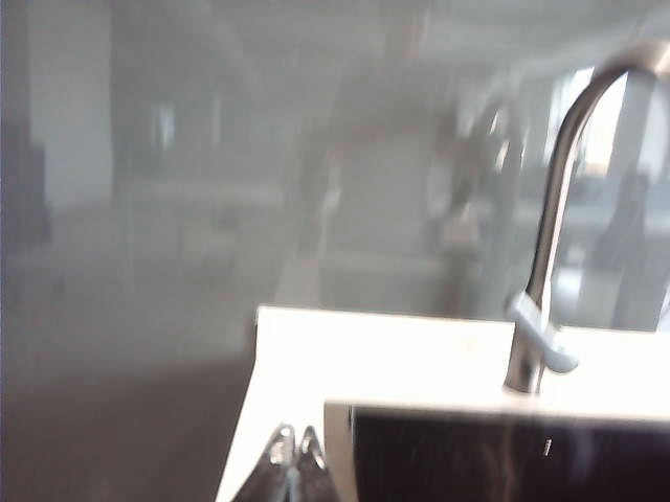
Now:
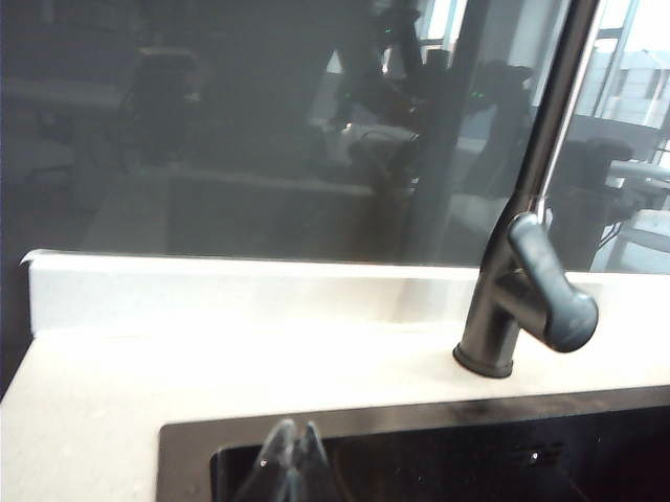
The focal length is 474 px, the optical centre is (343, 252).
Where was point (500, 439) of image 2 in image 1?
[520, 430]
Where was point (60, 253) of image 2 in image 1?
[273, 311]
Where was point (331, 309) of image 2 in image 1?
[421, 349]
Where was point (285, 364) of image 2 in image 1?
[391, 380]
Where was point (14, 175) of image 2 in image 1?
[255, 271]
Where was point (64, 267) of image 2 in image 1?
[276, 318]
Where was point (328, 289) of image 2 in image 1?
[419, 336]
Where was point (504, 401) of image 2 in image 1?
[527, 409]
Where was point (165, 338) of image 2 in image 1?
[324, 361]
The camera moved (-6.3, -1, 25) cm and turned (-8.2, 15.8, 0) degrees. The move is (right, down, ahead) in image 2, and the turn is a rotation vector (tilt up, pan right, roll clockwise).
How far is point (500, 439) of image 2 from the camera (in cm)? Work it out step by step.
Match in image 1: (520, 430)
Lens distortion: small
Corrected for the turn = (520, 430) rotated by (8.2, -15.8, 0) degrees = (378, 348)
Parallax in x = 378 - 500 = -122 px
Pixels from centre = 378 - 343 = 35 px
Depth = (focal length * move right - pixels from centre * move ahead) / parallax = (474 * (-6.3) - 35 * 25) / (-122) = (-2986.2 - 875) / (-122) = -3861.2 / (-122) = 31.6 cm
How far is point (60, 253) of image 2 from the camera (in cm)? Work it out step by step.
Match in image 1: (273, 311)
Lens distortion: small
Corrected for the turn = (273, 311) rotated by (8.2, -15.8, 0) degrees = (131, 244)
Parallax in x = 131 - 60 = 71 px
Pixels from centre = 131 - 343 = -212 px
Depth = (focal length * move right - pixels from centre * move ahead) / parallax = (474 * (-6.3) - (-212) * 25) / 71 = (-2986.2 - (-5300)) / 71 = 2313.8 / 71 = 32.6 cm
